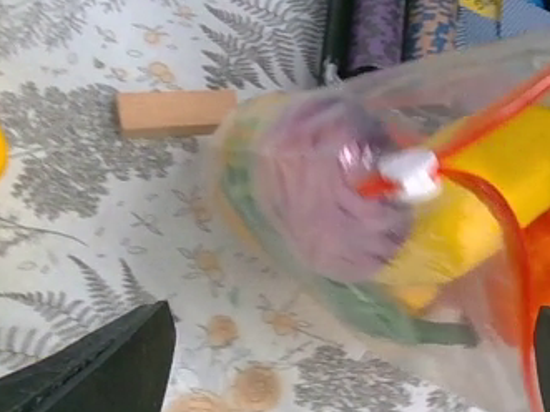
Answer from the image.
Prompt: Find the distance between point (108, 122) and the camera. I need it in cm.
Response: Approximately 45.7 cm.

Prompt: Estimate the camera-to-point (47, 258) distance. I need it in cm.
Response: Approximately 41.5 cm.

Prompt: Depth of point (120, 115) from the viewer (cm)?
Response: Approximately 44.5 cm.

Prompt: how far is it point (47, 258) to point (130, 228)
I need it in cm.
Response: Approximately 4.9 cm.

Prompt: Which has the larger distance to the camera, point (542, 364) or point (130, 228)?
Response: Point (130, 228).

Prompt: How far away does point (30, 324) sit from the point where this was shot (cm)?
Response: Approximately 39.9 cm.

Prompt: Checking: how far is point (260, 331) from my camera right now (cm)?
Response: Approximately 43.4 cm.

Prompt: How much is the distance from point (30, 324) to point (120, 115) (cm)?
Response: Approximately 13.3 cm.

